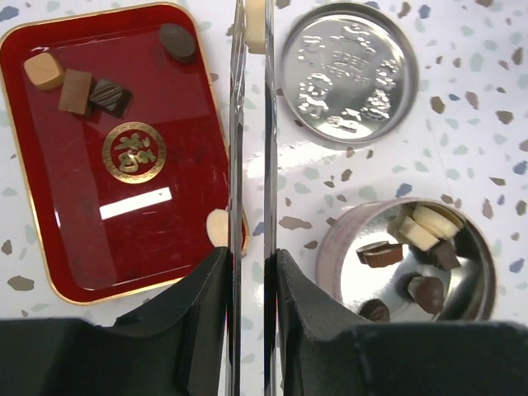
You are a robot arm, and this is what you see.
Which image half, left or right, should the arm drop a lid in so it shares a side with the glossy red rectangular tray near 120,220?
Left
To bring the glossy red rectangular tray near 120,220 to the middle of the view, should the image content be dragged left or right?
Right
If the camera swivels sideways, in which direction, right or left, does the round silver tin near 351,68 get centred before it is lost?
Right
